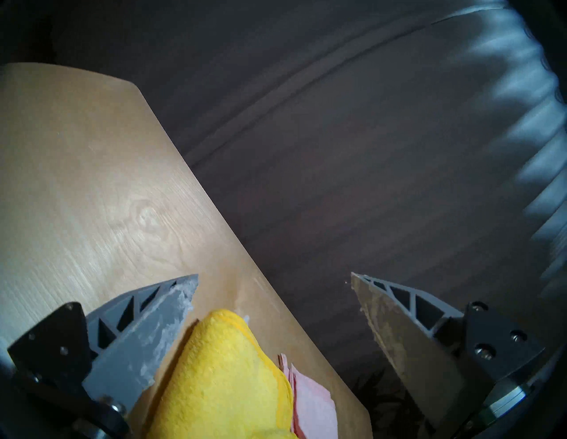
Seen from the camera, the pink towel at (x=309, y=407) lies further off than the yellow towel at (x=221, y=377) by about 161 millimetres.
Relative to the camera, the surface at (x=185, y=266) sits at a depth of 296 millimetres.
Of the surface at (x=212, y=318) and the surface at (x=261, y=330), the more remote from the camera is the surface at (x=261, y=330).
